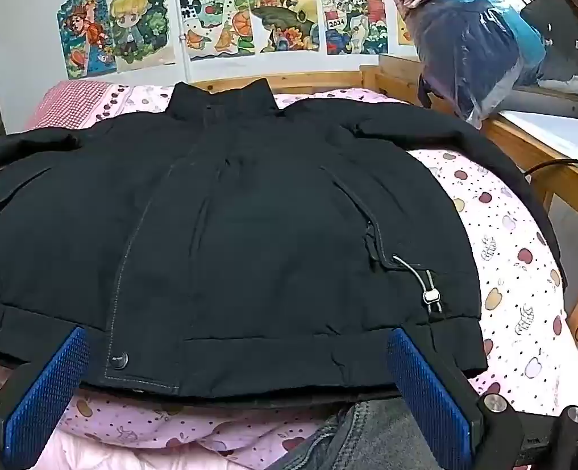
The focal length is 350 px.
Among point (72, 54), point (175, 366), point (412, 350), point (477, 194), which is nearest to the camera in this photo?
point (412, 350)

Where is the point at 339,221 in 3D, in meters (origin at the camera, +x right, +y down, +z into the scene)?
(0.044, -0.011, 0.300)

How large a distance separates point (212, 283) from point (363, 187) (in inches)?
7.33

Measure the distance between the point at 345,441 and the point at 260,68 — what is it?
4.234ft

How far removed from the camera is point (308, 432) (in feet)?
0.87

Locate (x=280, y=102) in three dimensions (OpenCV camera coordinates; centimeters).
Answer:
(-1.4, -30.1, 76.3)

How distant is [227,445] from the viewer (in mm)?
262

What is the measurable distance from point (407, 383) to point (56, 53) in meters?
1.66

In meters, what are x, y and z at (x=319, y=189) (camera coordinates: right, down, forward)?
(0.029, -0.043, 0.334)

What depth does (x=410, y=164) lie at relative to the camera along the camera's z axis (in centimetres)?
38.9

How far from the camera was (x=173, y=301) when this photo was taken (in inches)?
9.24

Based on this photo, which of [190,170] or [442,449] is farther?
[190,170]

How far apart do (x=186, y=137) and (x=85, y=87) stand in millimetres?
444

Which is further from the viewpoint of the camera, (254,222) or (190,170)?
(190,170)

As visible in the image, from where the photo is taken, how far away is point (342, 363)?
0.23 meters

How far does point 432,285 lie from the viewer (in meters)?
0.26

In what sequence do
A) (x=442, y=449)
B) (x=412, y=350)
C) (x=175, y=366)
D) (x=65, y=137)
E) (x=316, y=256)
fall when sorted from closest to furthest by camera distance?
1. (x=442, y=449)
2. (x=412, y=350)
3. (x=175, y=366)
4. (x=316, y=256)
5. (x=65, y=137)

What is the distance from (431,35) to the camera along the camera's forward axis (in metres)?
0.59

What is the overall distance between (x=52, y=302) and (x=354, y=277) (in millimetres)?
228

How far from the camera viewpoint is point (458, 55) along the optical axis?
0.55 metres

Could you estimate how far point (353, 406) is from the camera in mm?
241

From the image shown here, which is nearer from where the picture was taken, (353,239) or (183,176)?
(353,239)

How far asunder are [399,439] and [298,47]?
51.32 inches
